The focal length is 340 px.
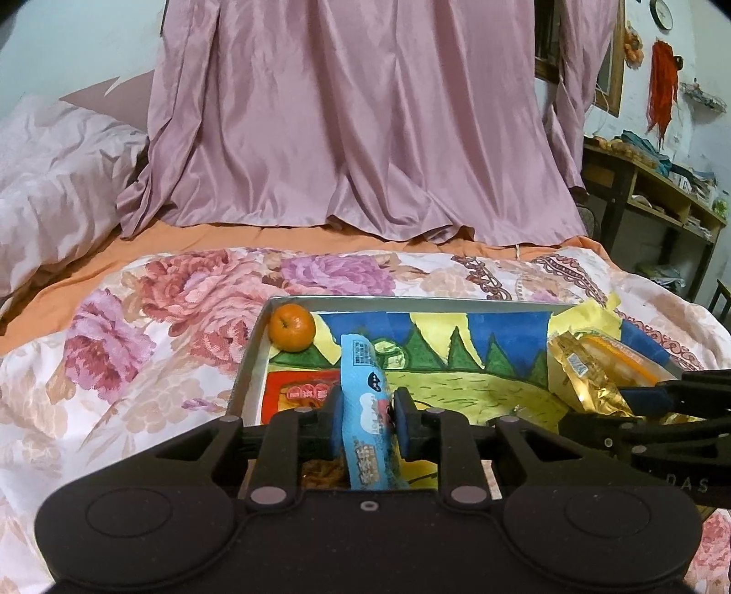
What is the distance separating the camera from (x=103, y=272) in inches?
16.36

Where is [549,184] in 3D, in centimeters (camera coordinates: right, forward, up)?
(49.6, 80.0, 36.2)

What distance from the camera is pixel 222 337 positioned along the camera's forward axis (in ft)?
0.867

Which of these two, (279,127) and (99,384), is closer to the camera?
(99,384)

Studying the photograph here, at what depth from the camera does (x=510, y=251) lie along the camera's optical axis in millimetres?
691

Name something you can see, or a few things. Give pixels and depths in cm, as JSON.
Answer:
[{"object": "glossy blue packet", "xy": [366, 414], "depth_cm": 13.1}, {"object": "round orange", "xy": [291, 328], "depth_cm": 25.3}, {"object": "floral blanket", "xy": [137, 329], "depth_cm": 27.2}, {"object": "curtain", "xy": [366, 119], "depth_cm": 61.0}]

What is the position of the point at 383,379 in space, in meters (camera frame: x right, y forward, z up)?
(0.006, 0.150, -0.028)

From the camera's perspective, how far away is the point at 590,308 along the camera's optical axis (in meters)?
0.318

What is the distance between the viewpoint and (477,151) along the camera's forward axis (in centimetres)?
73.3

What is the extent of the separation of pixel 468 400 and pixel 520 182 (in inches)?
30.15

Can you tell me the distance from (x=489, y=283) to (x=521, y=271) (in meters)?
0.088

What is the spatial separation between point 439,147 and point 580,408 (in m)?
0.725

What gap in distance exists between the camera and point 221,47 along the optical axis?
0.551 metres

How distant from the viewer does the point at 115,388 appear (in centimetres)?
23.0

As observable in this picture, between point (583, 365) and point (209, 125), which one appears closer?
point (583, 365)

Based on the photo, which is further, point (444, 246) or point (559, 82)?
point (559, 82)

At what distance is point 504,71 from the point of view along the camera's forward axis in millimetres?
736

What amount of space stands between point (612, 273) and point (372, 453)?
1.961 feet
